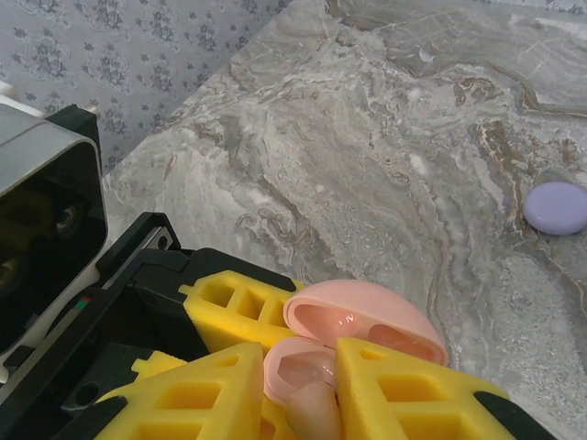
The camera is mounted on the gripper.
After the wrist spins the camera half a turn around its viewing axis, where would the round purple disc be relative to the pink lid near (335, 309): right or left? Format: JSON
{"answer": "left"}
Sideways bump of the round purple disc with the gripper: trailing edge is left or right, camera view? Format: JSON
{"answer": "left"}
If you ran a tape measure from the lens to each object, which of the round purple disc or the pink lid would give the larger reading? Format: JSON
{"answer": "the round purple disc"}
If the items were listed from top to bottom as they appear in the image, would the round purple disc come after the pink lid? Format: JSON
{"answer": "no"}
